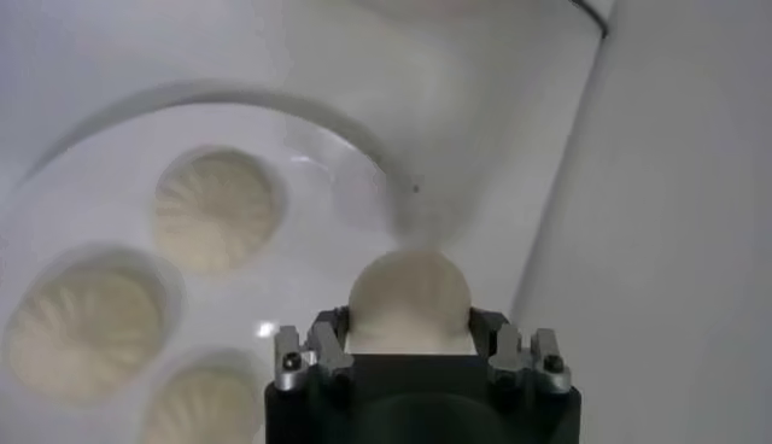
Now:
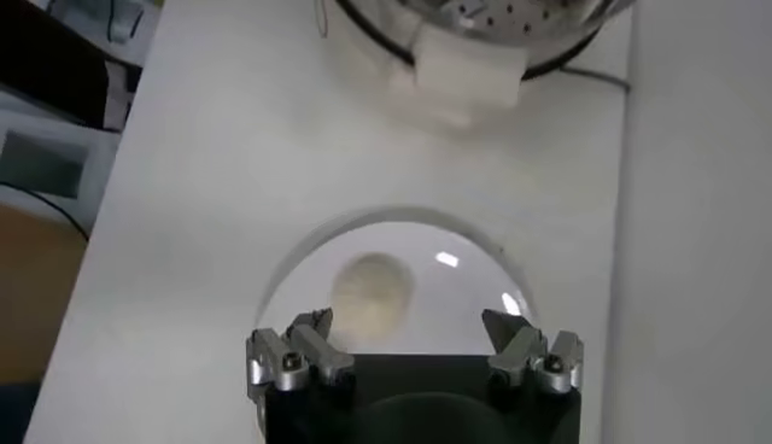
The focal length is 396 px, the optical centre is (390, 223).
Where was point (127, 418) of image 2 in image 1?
out of view
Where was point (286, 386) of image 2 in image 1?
on the gripper
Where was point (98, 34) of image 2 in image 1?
out of view
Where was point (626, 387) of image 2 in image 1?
hidden
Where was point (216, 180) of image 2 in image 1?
out of view
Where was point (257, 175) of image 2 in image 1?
out of view
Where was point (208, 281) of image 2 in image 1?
out of view
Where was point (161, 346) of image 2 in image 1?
out of view
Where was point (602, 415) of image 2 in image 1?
hidden
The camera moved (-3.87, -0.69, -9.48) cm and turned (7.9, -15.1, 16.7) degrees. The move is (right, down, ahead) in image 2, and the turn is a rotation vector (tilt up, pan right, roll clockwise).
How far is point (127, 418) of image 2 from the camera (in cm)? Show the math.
Match in image 1: out of view, so can't triangulate
Estimated depth ≈ 38.6 cm
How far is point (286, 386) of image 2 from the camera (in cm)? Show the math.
Match in image 1: it moves with the camera, so can't triangulate
Estimated depth ≈ 14.1 cm
